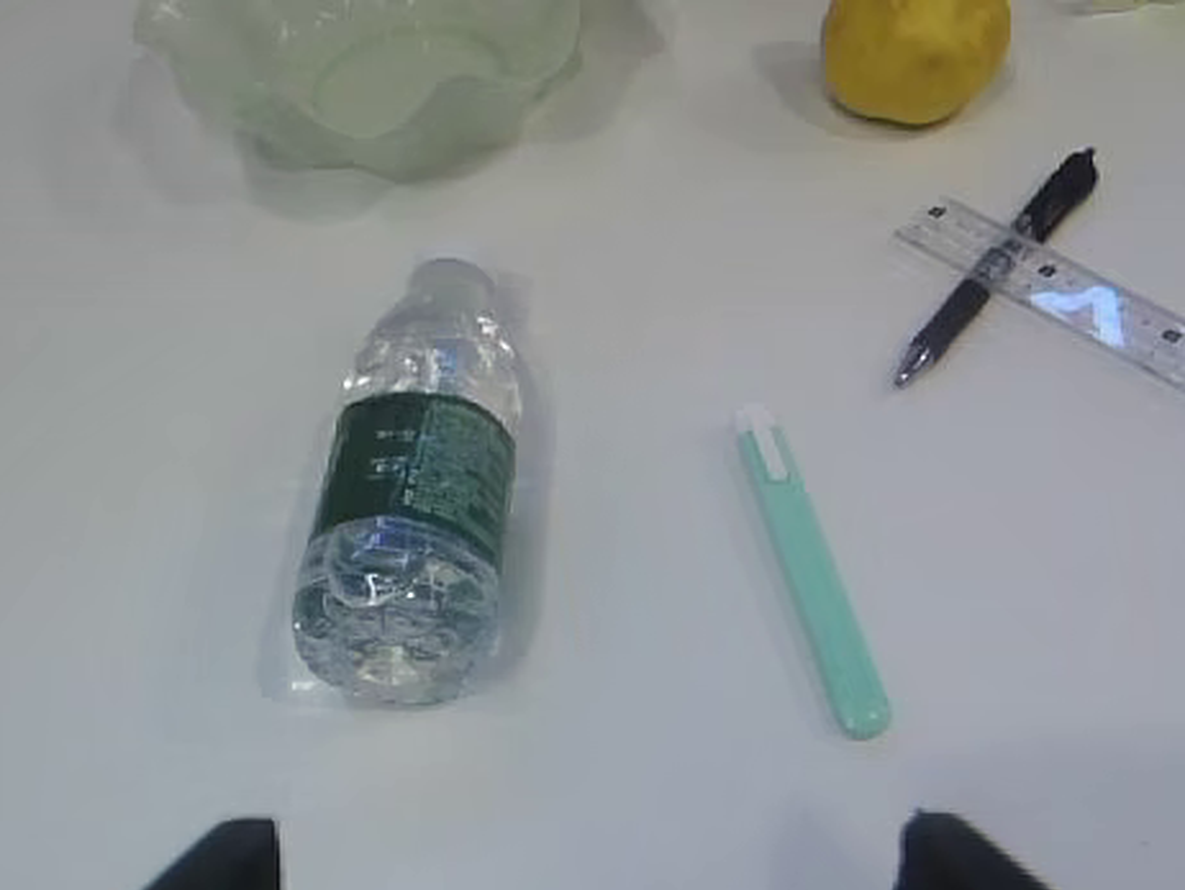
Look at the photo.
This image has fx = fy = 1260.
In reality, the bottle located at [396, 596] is 5.6 centimeters wide.
